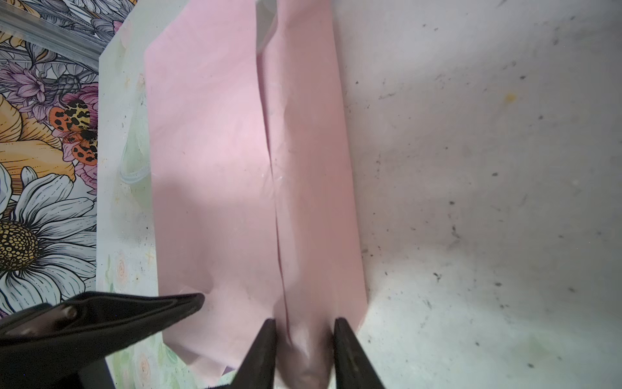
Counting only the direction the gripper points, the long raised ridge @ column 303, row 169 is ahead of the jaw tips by 3.4 cm.
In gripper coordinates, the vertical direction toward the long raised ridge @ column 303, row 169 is up.
